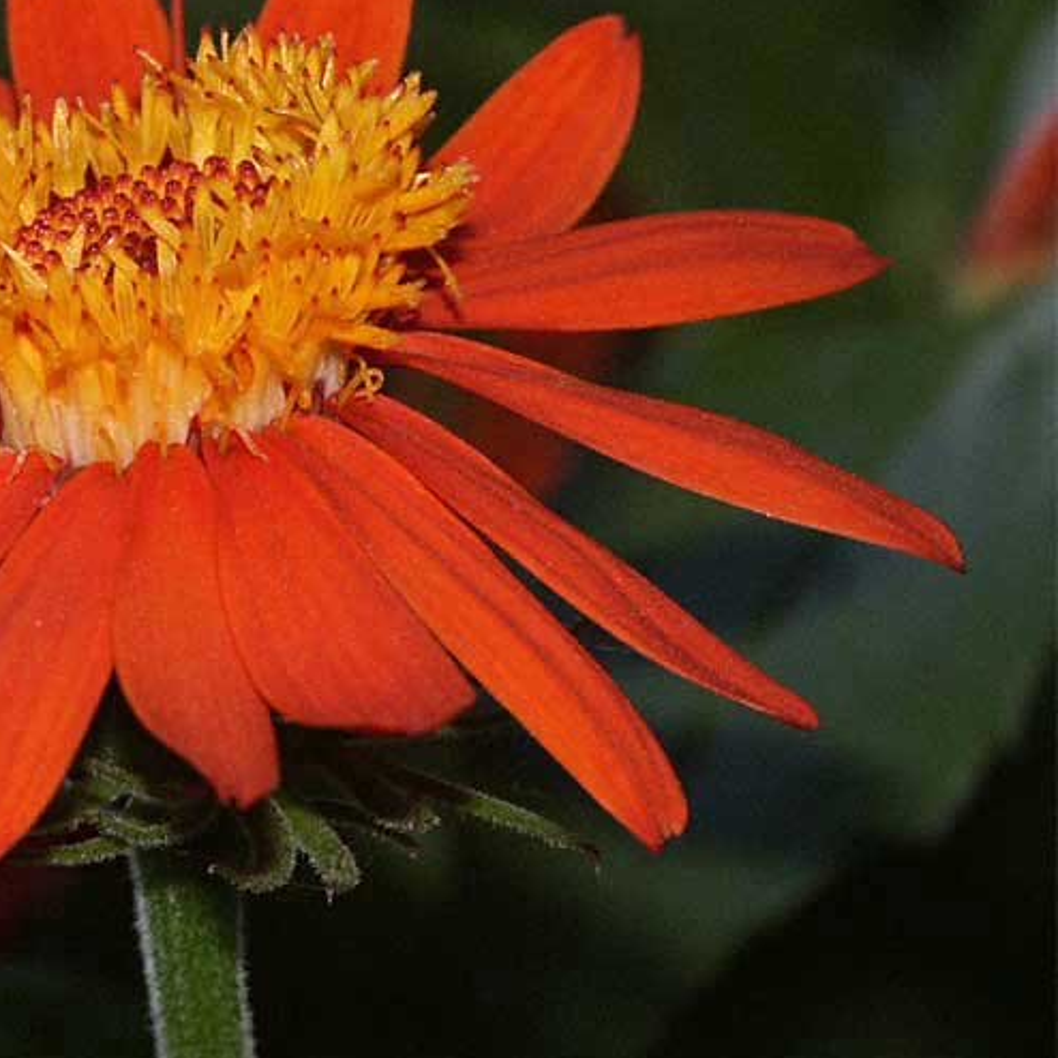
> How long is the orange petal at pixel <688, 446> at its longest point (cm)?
~2.6 cm
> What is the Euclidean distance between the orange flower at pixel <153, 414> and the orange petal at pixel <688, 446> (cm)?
~2.5 cm
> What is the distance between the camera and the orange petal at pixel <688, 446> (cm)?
~16.5 cm
